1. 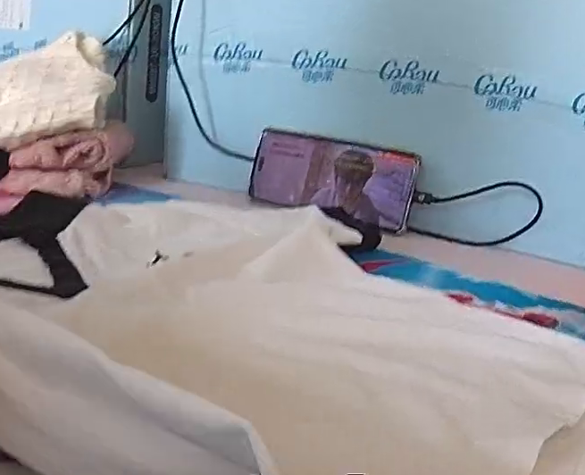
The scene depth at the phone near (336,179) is 622 mm.
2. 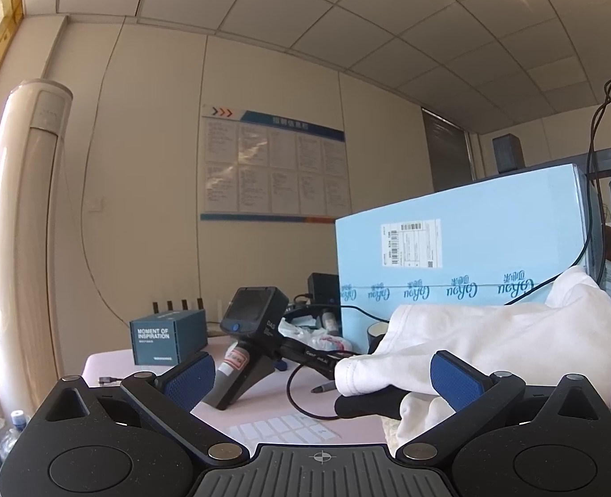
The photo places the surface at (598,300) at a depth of 190 mm.
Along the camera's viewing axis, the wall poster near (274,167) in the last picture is 2249 mm out.
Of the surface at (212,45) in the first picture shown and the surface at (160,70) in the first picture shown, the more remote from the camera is the surface at (160,70) in the first picture shown.
